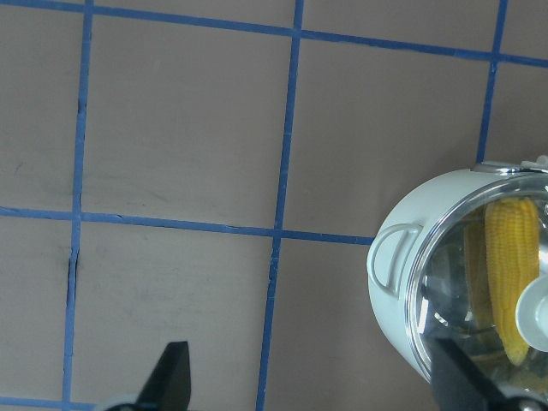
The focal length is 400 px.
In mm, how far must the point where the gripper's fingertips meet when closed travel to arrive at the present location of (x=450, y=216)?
253

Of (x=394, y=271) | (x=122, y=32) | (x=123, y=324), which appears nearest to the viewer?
(x=394, y=271)

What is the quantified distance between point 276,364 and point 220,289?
0.119 meters

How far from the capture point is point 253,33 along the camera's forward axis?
1.523ft

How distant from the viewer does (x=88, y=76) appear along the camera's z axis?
458mm

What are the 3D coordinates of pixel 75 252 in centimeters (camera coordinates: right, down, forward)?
(-24.2, 5.7, 47.5)

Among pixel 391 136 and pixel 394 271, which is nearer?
pixel 394 271

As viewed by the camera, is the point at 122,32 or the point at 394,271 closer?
the point at 394,271

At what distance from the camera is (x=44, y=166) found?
46.4cm

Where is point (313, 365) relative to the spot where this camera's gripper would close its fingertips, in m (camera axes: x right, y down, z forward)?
(0.034, 0.145, 0.342)

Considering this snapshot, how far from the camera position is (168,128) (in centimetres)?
46.8

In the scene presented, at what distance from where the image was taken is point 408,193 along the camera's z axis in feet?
1.605

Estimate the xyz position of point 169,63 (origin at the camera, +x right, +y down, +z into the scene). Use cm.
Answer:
(-12.7, -16.5, 46.2)

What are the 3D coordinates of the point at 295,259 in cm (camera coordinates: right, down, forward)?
(2.2, 6.8, 49.0)

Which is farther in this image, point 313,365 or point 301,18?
point 313,365

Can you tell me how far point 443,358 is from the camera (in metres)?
0.134

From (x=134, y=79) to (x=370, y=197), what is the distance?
31.4 cm

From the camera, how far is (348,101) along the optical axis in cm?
47.7

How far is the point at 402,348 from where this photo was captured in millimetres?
397

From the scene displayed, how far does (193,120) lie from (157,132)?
4.6cm

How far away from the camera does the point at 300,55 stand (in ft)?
1.539

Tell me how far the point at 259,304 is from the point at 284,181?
155mm

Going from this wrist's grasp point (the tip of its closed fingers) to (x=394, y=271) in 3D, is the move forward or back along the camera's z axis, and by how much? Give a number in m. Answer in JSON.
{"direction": "forward", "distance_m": 0.230}

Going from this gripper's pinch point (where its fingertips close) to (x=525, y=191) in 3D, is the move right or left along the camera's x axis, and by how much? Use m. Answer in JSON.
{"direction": "right", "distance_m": 0.217}

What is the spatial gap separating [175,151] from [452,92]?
13.52 inches

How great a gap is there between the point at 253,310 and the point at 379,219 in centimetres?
19.3

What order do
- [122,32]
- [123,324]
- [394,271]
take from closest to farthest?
[394,271], [122,32], [123,324]
